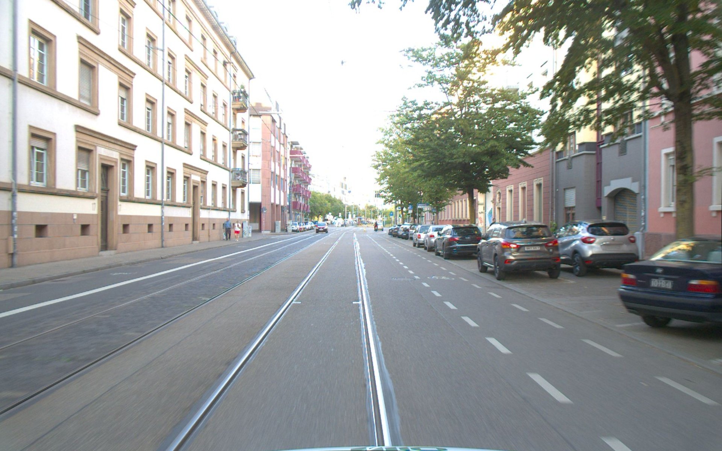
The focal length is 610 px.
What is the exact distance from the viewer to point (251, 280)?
16107mm

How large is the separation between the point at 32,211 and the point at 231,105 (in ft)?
109

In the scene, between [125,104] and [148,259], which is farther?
[125,104]

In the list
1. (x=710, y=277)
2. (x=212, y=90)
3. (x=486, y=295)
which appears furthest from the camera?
(x=212, y=90)

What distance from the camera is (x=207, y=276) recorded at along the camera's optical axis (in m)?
17.0

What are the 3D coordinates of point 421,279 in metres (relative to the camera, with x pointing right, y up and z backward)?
(1.55, -1.56, -17.26)

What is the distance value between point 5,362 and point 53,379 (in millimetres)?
1094

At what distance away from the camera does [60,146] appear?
21370 mm

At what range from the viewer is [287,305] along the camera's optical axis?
11172 millimetres

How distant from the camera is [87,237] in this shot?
2357cm

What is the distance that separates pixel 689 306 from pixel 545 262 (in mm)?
8727

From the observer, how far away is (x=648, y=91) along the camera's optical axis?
11.4 metres

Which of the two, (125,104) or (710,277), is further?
(125,104)

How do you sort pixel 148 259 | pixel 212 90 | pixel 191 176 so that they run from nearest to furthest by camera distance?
pixel 148 259 < pixel 191 176 < pixel 212 90

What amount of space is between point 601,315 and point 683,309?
2402 millimetres

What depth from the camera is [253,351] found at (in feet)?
23.7

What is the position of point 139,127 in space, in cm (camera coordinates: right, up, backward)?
(-1091, 430, -2914)

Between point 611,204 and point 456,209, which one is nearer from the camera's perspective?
point 611,204

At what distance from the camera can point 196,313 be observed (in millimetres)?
10166

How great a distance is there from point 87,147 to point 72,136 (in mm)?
1327

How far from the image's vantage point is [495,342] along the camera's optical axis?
26.6 feet

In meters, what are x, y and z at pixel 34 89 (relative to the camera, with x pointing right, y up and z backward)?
(-10.72, 4.06, -19.59)

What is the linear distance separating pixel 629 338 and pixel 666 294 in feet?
2.57
